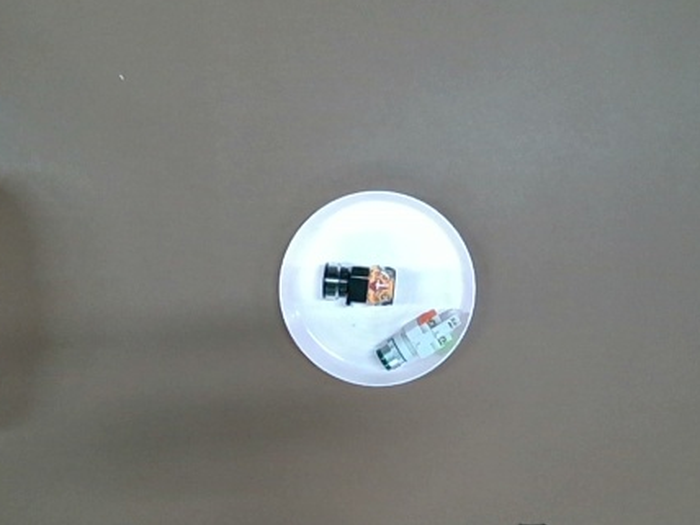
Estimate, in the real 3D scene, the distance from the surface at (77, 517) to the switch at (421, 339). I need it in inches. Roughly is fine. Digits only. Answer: 16
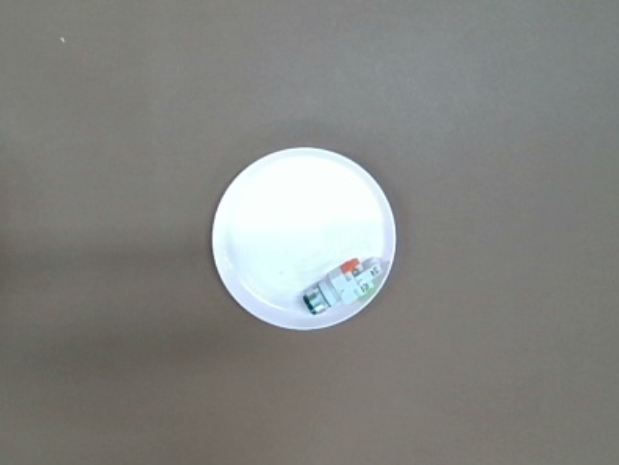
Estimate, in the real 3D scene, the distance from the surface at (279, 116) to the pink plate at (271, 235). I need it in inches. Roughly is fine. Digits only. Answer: 5
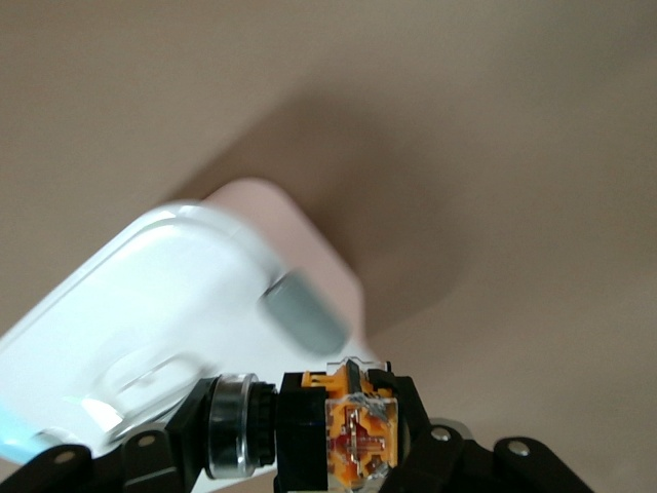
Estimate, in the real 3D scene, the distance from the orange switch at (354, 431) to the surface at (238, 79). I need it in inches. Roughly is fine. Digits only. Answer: 12
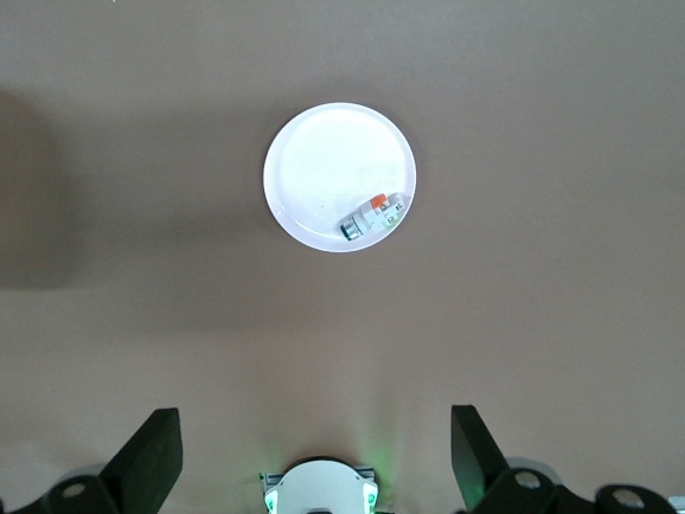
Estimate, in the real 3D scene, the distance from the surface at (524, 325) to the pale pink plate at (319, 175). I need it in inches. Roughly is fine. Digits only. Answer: 15
